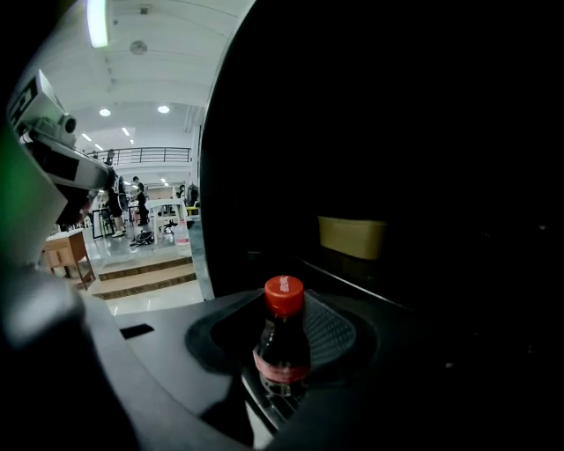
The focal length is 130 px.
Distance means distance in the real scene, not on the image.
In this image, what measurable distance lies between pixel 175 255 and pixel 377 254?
7.124 ft

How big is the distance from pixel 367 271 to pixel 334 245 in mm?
55

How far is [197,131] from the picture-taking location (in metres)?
4.001

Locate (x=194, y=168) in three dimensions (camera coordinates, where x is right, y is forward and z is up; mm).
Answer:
(-3311, 4170, 2067)

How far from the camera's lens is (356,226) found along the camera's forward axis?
137 mm

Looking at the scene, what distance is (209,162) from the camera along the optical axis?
129 millimetres

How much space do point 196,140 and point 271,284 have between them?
240.30 inches

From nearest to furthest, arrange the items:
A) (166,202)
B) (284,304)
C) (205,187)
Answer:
1. (284,304)
2. (205,187)
3. (166,202)

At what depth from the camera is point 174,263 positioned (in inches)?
57.14

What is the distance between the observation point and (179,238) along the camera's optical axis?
156.1cm

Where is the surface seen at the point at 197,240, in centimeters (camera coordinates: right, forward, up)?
(-70.6, 97.8, -12.9)

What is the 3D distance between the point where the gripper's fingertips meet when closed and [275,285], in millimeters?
10

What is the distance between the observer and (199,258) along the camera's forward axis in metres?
1.004

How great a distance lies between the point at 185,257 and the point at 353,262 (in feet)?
6.753

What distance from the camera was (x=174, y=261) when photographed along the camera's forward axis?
4.741ft

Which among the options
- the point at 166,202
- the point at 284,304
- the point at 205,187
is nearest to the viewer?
the point at 284,304

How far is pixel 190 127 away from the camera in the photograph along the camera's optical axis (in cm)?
385.6

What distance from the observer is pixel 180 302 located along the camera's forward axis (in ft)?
3.288

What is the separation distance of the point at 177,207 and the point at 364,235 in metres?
2.503

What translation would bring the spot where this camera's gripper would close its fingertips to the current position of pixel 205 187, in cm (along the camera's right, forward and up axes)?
(-8.0, 2.6, 9.4)

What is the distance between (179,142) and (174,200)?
420.4 centimetres

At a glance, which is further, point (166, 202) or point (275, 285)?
point (166, 202)

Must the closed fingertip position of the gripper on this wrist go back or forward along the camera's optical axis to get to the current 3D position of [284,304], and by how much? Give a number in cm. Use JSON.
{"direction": "back", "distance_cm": 1.9}

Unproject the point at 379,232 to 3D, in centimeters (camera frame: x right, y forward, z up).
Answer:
(10.3, 12.5, -0.8)

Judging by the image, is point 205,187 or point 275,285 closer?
point 275,285

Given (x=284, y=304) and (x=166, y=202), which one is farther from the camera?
(x=166, y=202)
